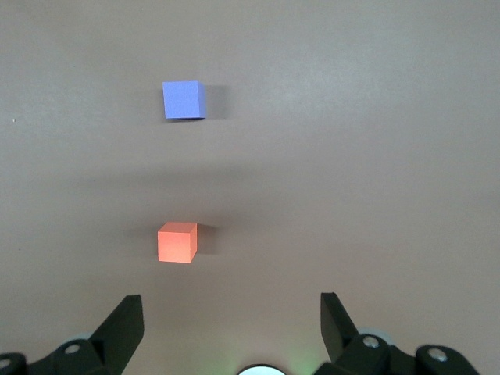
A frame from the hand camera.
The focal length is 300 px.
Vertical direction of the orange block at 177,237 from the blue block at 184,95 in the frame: down
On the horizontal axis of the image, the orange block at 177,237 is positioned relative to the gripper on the left.
